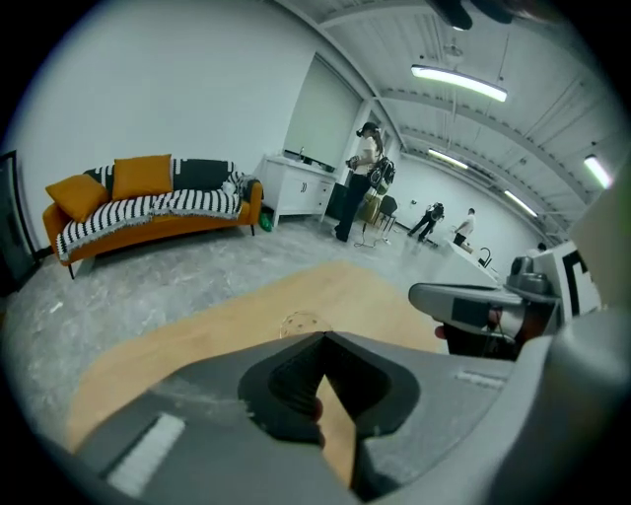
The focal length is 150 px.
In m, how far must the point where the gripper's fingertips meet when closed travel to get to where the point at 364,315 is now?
0.34

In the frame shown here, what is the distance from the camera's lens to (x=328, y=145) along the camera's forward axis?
2350mm

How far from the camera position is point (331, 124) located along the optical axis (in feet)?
6.87

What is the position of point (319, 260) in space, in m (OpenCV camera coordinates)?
(0.000, 0.030, 1.440)

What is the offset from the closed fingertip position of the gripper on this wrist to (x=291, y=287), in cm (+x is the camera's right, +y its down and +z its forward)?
(-9.0, 3.2, 31.0)

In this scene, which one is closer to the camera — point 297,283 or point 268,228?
point 297,283

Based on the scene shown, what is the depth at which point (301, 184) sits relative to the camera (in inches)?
67.03

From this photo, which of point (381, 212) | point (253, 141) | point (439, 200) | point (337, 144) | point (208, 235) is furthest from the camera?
point (439, 200)

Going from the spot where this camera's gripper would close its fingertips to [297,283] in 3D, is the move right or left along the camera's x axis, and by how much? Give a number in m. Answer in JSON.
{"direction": "left", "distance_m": 0.076}

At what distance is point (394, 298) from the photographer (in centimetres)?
51.1

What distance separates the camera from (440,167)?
11.430 feet

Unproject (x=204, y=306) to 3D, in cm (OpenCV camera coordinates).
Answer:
(-63.6, 26.7, 68.0)

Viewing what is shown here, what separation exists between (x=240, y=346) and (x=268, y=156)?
1.97 meters

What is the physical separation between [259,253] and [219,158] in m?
1.16

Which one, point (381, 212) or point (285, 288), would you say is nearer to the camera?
point (285, 288)

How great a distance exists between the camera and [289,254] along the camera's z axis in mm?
1361

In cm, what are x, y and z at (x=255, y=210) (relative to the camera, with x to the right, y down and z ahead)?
(-57.0, -42.1, 123.0)

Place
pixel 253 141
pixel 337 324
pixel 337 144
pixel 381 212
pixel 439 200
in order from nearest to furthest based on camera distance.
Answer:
pixel 337 324 < pixel 253 141 < pixel 337 144 < pixel 381 212 < pixel 439 200

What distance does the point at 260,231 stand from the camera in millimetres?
1570

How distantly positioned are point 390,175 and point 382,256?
108.7 cm

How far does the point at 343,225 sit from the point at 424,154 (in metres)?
4.62

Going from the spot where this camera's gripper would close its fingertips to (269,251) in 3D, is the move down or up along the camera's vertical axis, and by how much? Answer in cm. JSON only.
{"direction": "up", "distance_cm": 11.6}

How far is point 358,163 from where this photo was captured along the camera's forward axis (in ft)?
5.18

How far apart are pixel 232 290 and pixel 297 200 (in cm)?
136.8

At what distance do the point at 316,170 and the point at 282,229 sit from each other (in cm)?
86.9

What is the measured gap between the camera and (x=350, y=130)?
2.46 meters

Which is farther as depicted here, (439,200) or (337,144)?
(439,200)
